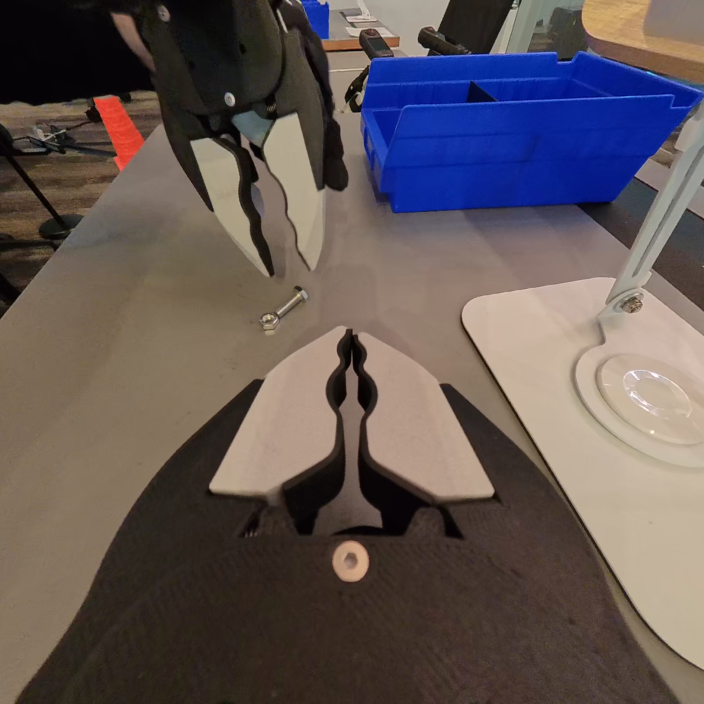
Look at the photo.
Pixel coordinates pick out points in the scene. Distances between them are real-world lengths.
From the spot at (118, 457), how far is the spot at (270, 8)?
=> 25.2 cm.
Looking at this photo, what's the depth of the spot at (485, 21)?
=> 86.1 cm.
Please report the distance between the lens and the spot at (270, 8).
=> 14.6 cm.
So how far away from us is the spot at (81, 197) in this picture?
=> 196.3 cm.
